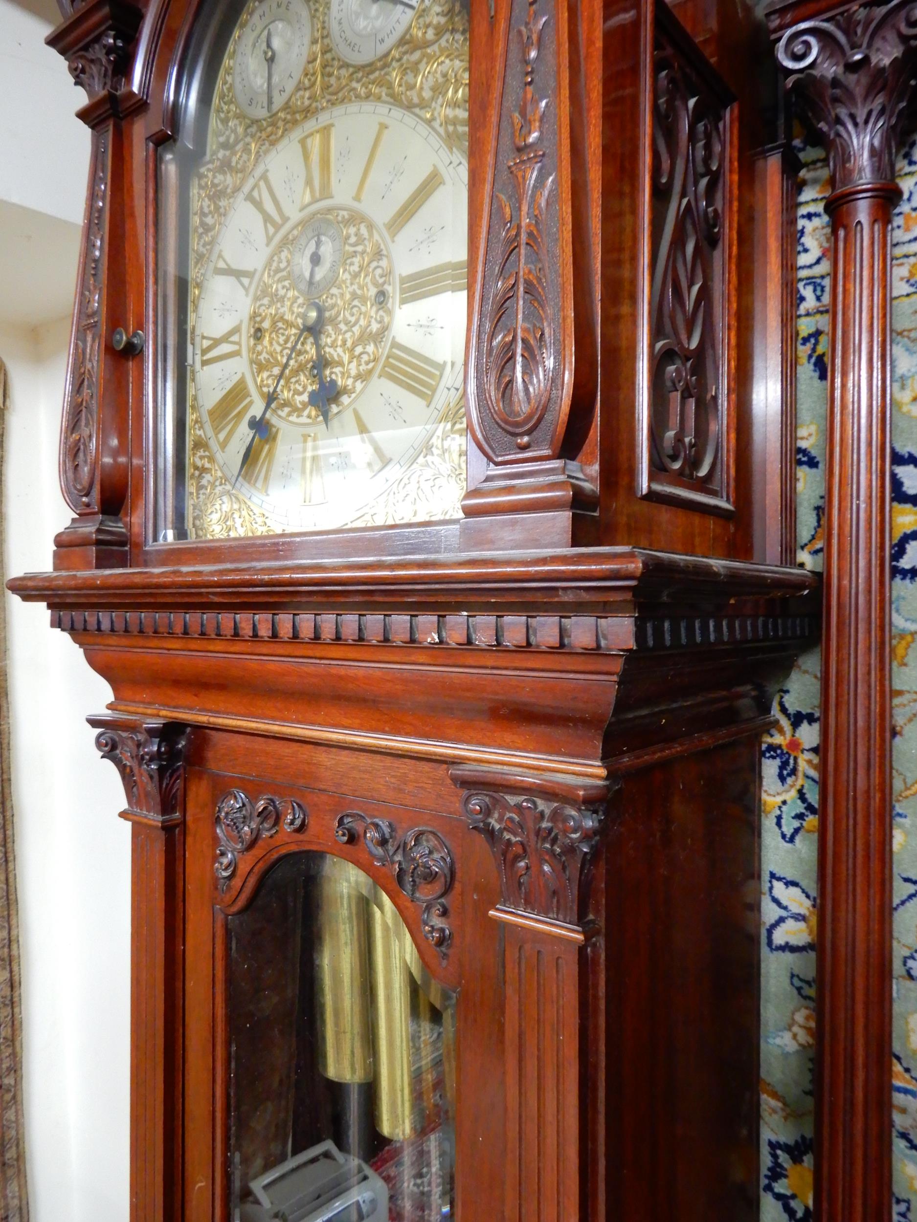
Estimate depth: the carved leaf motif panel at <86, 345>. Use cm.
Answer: Roughly 91.8 cm.
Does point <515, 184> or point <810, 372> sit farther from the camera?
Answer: Point <810, 372>.
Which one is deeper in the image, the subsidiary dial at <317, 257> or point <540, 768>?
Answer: The subsidiary dial at <317, 257>.
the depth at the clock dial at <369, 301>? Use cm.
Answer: Roughly 77.4 cm.
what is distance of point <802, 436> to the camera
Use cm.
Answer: Roughly 87.4 cm.
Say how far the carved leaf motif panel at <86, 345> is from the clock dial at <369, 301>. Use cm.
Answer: Roughly 27.6 cm.
